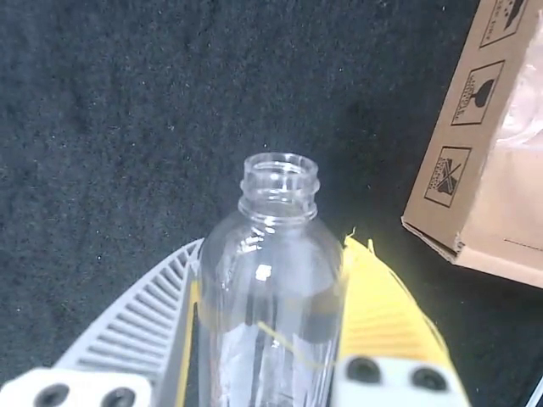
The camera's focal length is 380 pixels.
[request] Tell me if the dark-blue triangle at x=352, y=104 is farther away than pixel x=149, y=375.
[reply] Not in frame.
